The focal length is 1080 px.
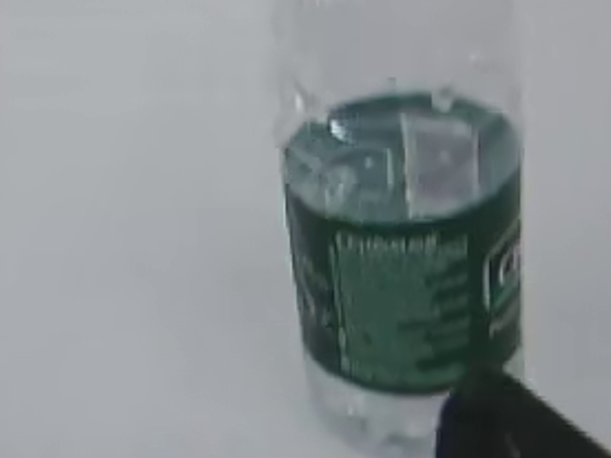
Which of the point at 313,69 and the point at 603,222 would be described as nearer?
the point at 313,69

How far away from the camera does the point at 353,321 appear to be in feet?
0.938

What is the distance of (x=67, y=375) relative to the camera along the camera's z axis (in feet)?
1.128

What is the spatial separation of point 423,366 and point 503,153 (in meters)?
0.059

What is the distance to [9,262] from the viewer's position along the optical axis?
0.390m

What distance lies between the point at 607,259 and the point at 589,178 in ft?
0.146

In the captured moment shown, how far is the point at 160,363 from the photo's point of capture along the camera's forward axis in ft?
1.131

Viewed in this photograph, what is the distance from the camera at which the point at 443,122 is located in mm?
263

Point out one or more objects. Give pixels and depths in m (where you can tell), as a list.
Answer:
- little water [395,408]
- bottle [404,167]: 0.262 m

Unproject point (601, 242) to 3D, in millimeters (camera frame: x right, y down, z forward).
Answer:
(95, 4, 374)

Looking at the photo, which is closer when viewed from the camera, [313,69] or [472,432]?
[472,432]

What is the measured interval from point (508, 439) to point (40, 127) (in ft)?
1.276

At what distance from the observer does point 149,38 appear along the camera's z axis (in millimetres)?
515

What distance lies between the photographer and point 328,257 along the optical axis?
0.279 meters

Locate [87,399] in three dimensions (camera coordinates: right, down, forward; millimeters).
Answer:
(-68, 53, 335)

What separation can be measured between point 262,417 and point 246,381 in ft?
0.050

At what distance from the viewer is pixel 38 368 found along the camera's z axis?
0.346 m

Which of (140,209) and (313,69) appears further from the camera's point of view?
(140,209)
